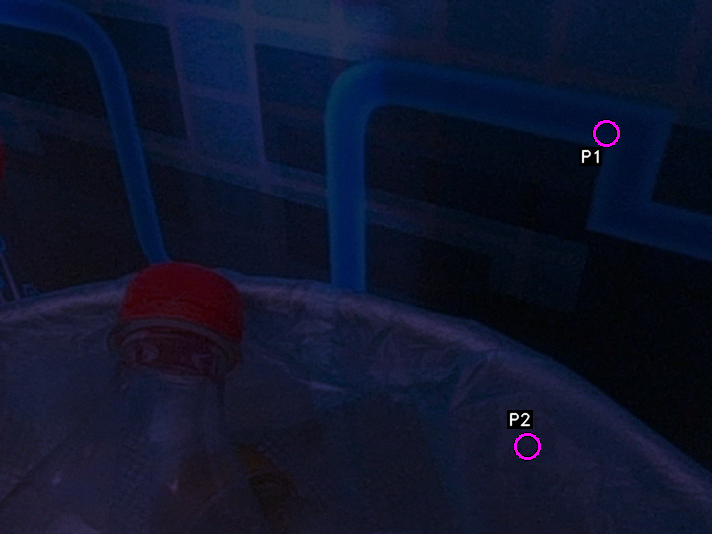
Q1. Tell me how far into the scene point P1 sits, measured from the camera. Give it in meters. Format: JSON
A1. {"estimate_m": 0.251}

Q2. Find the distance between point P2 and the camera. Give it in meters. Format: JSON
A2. {"estimate_m": 0.166}

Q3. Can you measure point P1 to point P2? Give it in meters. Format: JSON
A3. {"estimate_m": 0.125}

